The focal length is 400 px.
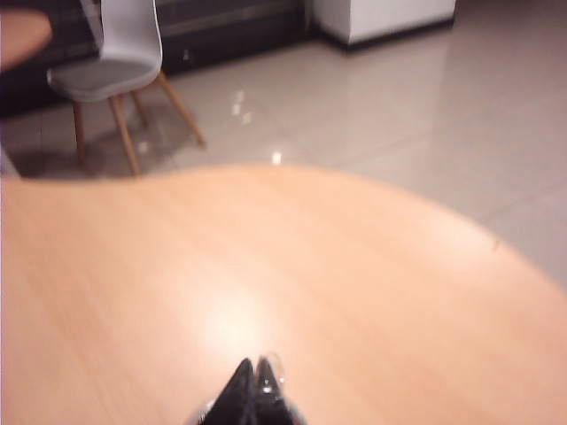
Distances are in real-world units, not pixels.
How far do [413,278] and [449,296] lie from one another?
41 millimetres

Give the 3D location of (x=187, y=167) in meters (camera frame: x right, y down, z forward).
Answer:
(-0.497, -0.213, 1.976)

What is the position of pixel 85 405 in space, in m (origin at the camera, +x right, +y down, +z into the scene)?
(-0.186, 0.178, 0.370)

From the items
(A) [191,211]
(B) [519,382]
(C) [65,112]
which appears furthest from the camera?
(C) [65,112]

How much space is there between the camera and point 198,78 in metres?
2.806

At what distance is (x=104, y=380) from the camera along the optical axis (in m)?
0.388

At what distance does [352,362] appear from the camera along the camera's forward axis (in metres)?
0.379

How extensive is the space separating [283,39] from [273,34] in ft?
0.294

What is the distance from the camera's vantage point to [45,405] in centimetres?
37.3

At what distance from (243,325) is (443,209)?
296 millimetres

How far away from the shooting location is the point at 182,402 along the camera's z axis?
365mm

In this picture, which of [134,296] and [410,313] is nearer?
[410,313]

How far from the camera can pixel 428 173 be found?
1774mm

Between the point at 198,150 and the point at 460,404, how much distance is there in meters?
1.912

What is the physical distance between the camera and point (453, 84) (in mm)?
2380

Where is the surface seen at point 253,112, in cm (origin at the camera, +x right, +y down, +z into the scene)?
(-20.3, -57.3, 234.6)

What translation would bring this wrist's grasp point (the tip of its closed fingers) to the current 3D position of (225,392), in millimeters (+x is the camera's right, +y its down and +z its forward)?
(-4, -1, -15)

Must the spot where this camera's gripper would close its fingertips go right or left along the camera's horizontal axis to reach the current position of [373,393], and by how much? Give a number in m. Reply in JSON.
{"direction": "right", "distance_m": 0.084}

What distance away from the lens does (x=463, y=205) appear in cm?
159.4

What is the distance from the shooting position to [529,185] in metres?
1.651

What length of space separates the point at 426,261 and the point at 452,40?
9.631 ft

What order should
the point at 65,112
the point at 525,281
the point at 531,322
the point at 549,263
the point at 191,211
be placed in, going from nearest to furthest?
the point at 531,322 → the point at 525,281 → the point at 191,211 → the point at 549,263 → the point at 65,112

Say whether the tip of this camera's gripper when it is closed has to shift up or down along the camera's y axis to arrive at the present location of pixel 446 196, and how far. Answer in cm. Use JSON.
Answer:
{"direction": "up", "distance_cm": 9.9}

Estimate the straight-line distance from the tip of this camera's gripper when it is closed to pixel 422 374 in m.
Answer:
0.319

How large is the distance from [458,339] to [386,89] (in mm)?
2244

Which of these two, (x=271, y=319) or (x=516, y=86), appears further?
(x=516, y=86)

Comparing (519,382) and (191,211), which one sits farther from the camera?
(191,211)
